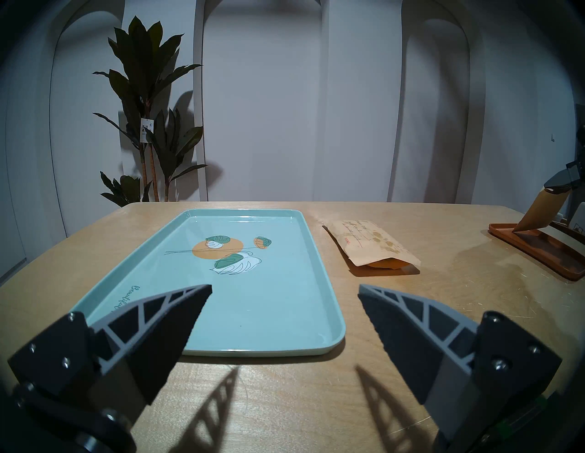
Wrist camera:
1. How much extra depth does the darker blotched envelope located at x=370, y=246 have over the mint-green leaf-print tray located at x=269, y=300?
74 mm
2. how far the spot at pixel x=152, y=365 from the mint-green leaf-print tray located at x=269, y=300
153 mm
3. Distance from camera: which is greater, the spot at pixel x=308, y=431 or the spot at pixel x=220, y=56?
the spot at pixel x=220, y=56
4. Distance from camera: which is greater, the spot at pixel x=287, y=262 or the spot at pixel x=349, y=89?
the spot at pixel x=349, y=89
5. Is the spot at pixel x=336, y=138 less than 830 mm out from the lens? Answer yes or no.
no
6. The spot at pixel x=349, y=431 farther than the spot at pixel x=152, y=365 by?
42 mm
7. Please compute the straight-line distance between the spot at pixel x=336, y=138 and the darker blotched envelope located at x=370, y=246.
1294 mm
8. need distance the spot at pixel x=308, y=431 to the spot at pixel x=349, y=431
24 mm
